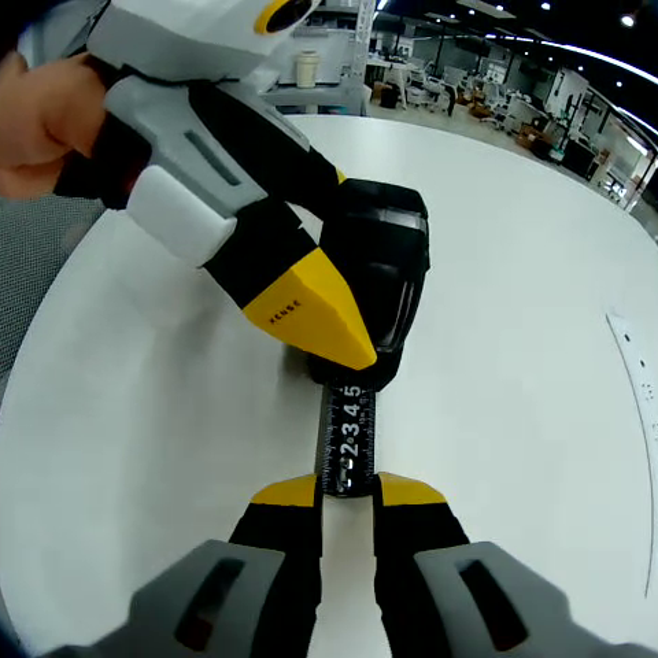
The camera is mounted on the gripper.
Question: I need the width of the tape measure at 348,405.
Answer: approximately 0.022 metres

